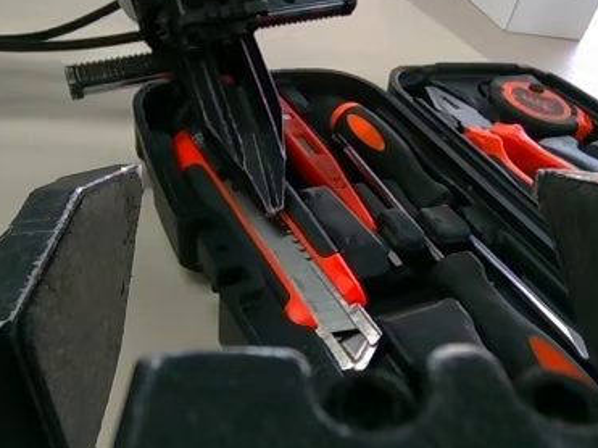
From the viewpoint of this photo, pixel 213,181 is 246mm away.
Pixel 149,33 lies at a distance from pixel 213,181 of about 69mm.
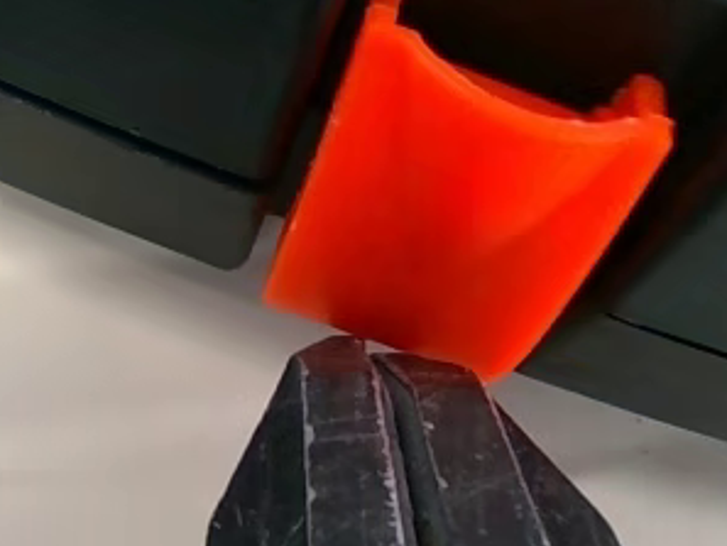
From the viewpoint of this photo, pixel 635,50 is 82mm away.
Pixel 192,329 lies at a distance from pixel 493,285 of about 48mm.
